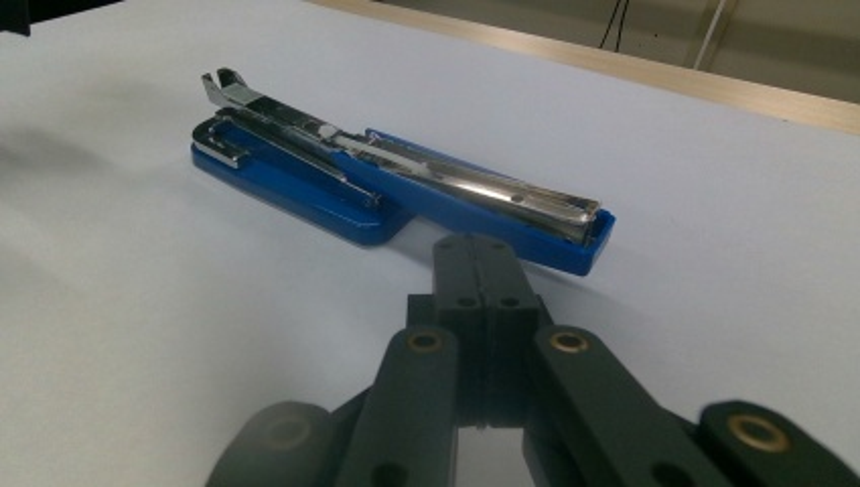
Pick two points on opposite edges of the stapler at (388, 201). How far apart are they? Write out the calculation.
Actual span ~ 4.6 cm
Endpoints: (373, 244), (410, 143)
Apparent span = sqrt((410 - 373)**2 + (244 - 143)**2) = 108 px
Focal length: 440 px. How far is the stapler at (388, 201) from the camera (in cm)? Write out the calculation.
Depth = focal length * actual span / apparent span = 440 * 4.6 / 108 = 18.7 cm
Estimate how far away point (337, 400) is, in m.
0.141
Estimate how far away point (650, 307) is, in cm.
16.4
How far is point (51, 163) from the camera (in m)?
0.242
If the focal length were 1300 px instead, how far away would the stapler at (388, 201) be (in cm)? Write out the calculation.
Depth = focal length * actual span / apparent span = 1300 * 4.6 / 108 = 55.4 cm
